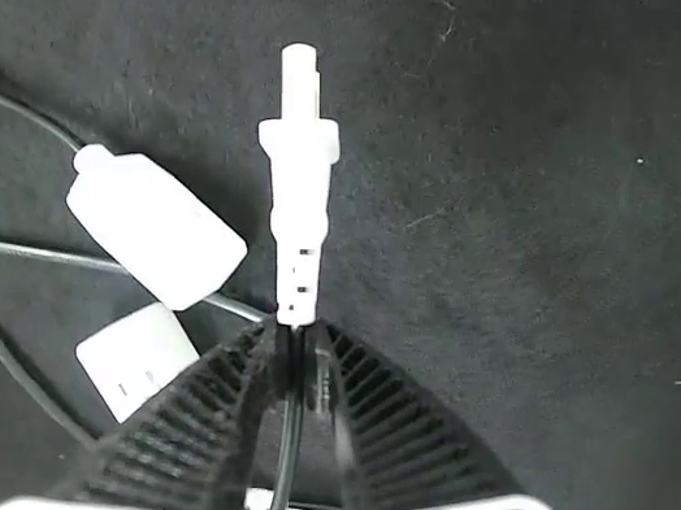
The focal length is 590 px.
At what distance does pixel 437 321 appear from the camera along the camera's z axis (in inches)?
7.14

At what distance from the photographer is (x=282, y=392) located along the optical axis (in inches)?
4.93

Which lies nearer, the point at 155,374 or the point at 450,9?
the point at 450,9

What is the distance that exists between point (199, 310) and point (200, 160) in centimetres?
5.2

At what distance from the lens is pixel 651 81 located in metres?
0.148

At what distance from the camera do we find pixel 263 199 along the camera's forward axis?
0.182 m

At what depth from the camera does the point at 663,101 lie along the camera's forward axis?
149 millimetres

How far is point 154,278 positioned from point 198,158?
40 mm

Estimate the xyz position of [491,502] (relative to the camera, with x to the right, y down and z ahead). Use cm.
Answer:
(2.0, 3.4, 8.1)

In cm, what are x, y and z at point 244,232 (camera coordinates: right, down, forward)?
(-3.0, -0.7, 18.7)

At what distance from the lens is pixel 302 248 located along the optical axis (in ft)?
0.386

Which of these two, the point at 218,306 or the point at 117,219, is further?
the point at 218,306

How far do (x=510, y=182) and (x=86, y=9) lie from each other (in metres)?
0.135

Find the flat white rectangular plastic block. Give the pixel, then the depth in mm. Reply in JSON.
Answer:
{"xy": [139, 361], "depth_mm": 190}

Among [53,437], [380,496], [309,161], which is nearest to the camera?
[380,496]

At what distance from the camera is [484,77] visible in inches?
6.16

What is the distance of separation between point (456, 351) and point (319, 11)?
4.23 inches

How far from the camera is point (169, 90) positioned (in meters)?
0.179

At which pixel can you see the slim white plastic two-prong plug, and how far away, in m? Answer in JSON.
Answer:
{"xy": [299, 208], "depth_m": 0.114}
